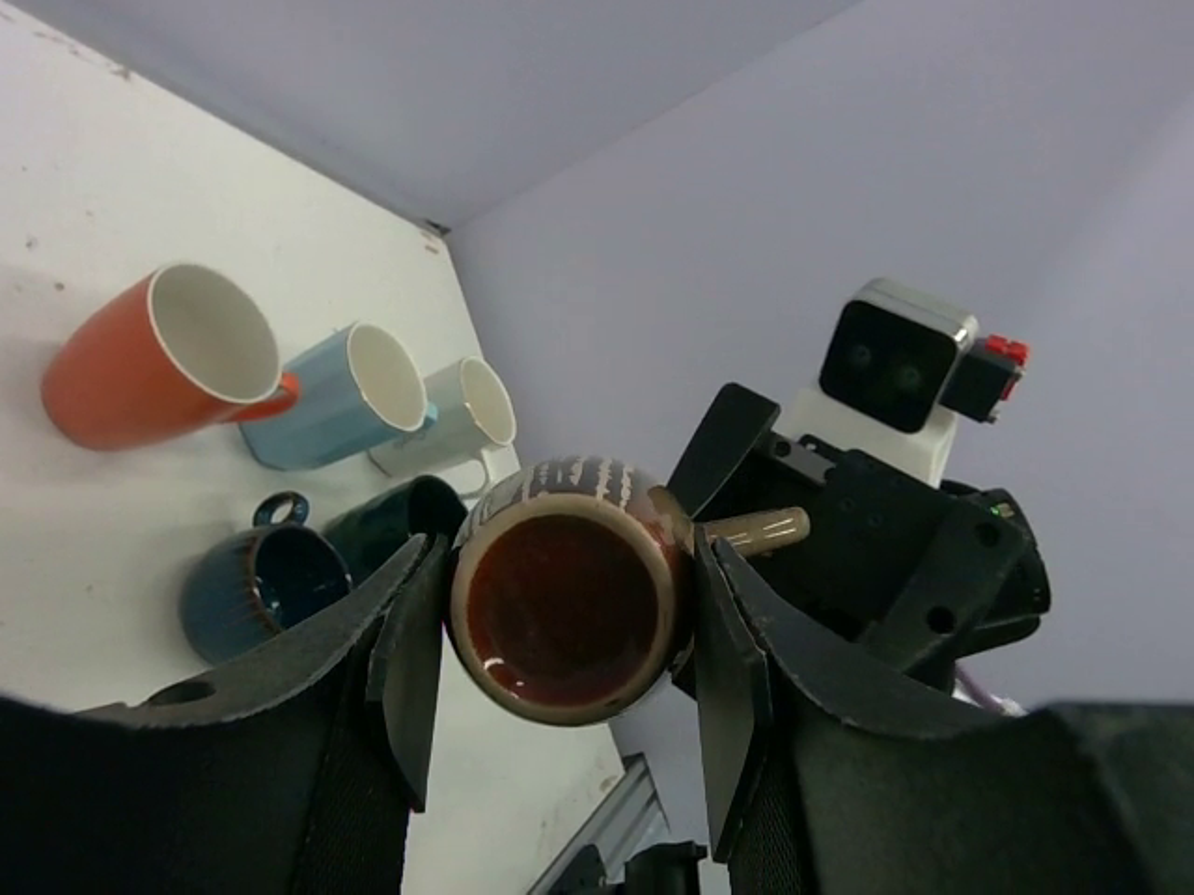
the dark brown mug at (569, 610) span across: 42 millimetres.
distance the dark brown mug at (569, 610) to the orange cup at (209, 349): 368 millimetres.
nearer item, the dark brown mug at (569, 610) vs the orange cup at (209, 349): The dark brown mug.
